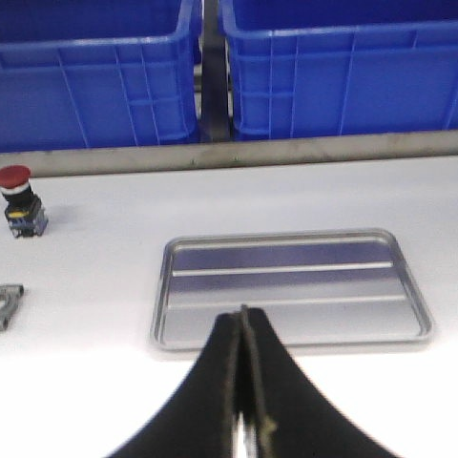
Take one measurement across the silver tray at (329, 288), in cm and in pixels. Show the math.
Real size ≈ 23.6 cm
Opposite edges: (158, 296), (415, 284)
Apparent size = √((415 - 158)² + (296 - 284)²) = 257 px
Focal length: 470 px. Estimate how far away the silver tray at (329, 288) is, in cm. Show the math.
Distance = focal length × real size / apparent size = 470 × 23.6 / 257 = 43.2 cm
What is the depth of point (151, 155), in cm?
62.1
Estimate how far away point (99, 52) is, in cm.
52.8
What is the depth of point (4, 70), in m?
0.537
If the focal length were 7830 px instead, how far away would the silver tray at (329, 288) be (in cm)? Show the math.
Distance = focal length × real size / apparent size = 7830 × 23.6 / 257 = 719.0 cm
